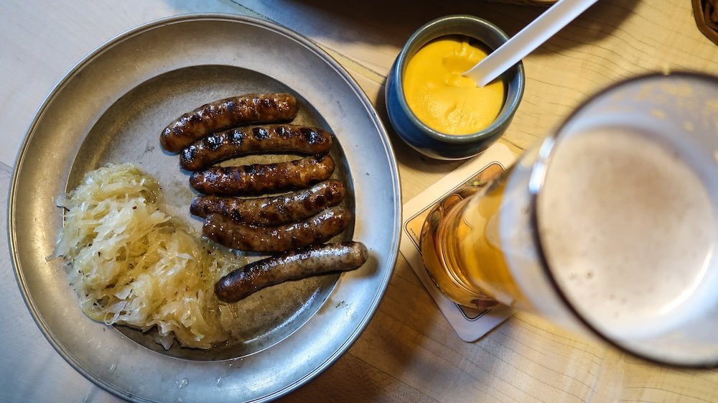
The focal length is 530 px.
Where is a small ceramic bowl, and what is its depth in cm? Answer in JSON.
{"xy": [423, 131], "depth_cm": 27.9}
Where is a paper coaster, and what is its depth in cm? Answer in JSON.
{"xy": [412, 233], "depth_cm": 31.7}
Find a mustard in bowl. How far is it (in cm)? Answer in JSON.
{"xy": [448, 93], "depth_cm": 29.6}
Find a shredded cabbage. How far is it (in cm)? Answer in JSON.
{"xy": [141, 261], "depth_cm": 31.1}
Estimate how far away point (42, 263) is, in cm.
30.2
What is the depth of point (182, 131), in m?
0.312
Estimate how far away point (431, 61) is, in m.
0.299
